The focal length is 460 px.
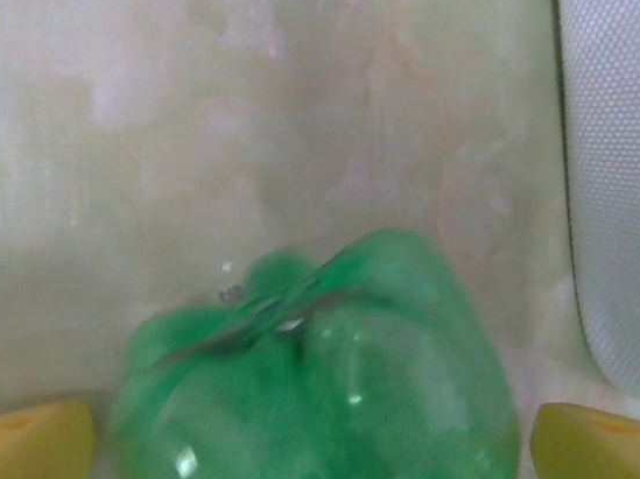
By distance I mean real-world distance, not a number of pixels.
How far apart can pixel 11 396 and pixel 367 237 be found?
8.1cm

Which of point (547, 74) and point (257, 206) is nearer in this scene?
point (257, 206)

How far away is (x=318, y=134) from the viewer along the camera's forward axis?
0.337 feet

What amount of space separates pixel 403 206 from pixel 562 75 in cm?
5.7

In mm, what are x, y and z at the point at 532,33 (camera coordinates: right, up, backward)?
(54, 53, -120)

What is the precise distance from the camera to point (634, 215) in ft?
0.37

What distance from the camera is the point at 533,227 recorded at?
0.13 metres

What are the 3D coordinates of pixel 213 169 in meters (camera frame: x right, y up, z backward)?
(-0.022, 0.015, -0.096)

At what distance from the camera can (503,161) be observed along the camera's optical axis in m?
0.12

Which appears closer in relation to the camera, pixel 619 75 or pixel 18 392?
pixel 18 392

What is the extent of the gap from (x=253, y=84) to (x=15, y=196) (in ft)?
0.17

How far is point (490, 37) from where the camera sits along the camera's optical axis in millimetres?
116

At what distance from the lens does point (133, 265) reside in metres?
0.09

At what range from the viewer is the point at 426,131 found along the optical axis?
0.367ft

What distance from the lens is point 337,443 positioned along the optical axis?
7.5 centimetres

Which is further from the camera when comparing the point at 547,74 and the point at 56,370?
the point at 547,74

